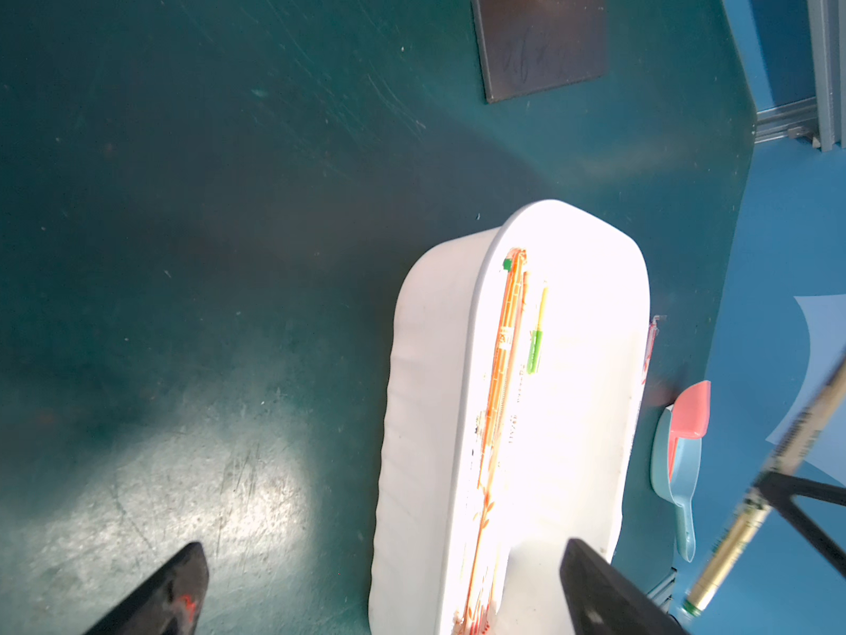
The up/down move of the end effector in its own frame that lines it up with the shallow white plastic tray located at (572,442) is 8.2 centimetres down.
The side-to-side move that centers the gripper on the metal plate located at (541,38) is 9.2 centimetres to the right.
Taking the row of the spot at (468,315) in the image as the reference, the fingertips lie below it.
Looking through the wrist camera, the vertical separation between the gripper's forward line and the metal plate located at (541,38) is 13.9 centimetres up.
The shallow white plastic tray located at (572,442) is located 19.3 centimetres from the end effector's fingertips.
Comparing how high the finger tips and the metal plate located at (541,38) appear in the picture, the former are lower.
